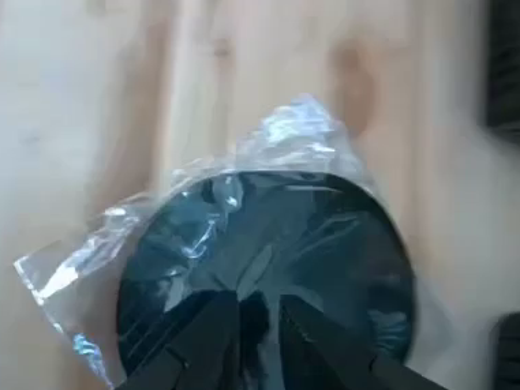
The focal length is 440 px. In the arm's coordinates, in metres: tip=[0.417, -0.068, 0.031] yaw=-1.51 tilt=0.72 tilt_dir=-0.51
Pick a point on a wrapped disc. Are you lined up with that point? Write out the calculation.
Wrapped disc: at (264, 302)
Going straight down, the gripper lands at: (246, 322)
Error right in the picture ≈ 0.005 m
Error up in the picture ≈ 0.006 m
Picture right, in the arm's axes = (cos(yaw), sin(yaw)) = (cos(-1.51), sin(-1.51)) = (0.061, -0.998)
Picture up, in the arm's axes = (-sin(yaw), cos(yaw)) = (0.998, 0.061)
Move = error right * picture right + error up * picture up = 0.005 * (0.061, -0.998) + 0.006 * (0.998, 0.061) = (0.006, -0.005) m
Goal = tip + move = (0.417, -0.068) + (0.006, -0.005) = (0.423, -0.073) m
Length of the move = sqrt(0.006^2 + (-0.005)^2) = 0.008 m
Lined up (within 0.02 m)? 0.008 < 0.02, so yes
